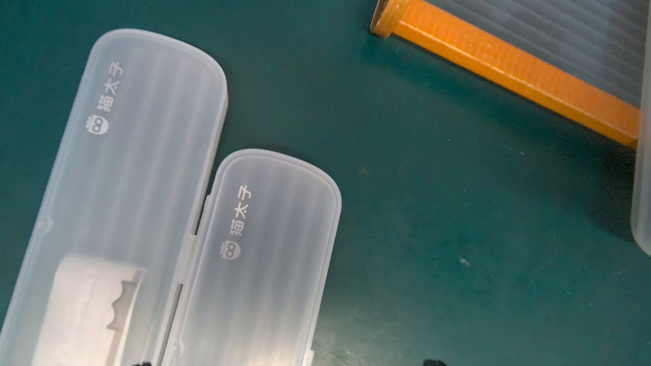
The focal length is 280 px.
Distance from the claw tips to the logo located at (231,249) is estimated at seventy millimetres.
